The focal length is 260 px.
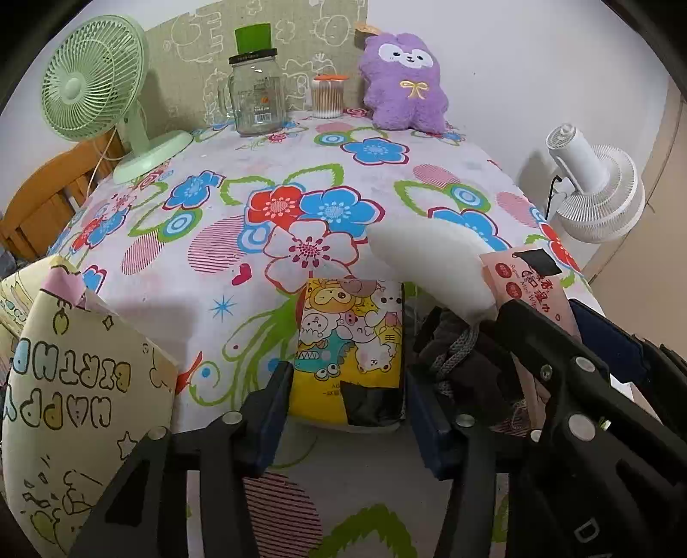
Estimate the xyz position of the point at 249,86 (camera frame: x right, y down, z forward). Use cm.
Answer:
(-13.8, -30.6, 26.7)

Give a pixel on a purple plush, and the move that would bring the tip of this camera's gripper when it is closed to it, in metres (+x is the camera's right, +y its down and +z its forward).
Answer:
(403,80), offset (0.087, -0.364, 0.157)

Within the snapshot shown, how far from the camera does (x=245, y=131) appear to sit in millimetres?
325

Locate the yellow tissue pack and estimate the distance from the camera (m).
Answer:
[350, 347], 0.115 m

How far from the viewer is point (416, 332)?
14.5 centimetres

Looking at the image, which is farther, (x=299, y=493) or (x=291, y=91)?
(x=291, y=91)

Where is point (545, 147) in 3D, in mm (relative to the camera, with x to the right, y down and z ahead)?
(538, -412, 469)

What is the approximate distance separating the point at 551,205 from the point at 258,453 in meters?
0.695

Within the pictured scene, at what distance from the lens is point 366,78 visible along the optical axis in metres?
0.322

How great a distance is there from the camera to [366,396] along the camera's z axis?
103 millimetres

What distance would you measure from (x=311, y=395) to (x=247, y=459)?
43 millimetres

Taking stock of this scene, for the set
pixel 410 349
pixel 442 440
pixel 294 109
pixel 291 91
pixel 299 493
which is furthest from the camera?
pixel 294 109

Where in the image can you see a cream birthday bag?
[77,377]

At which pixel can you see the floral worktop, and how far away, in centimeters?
[274, 180], 24.3 centimeters

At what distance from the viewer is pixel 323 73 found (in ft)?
1.183

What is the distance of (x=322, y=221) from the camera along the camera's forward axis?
0.663 ft

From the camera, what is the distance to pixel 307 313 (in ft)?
0.407

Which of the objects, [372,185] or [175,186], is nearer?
[372,185]

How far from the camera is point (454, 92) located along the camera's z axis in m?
0.388

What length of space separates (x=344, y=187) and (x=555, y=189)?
1.727 ft

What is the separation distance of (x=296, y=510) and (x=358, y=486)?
3.1cm
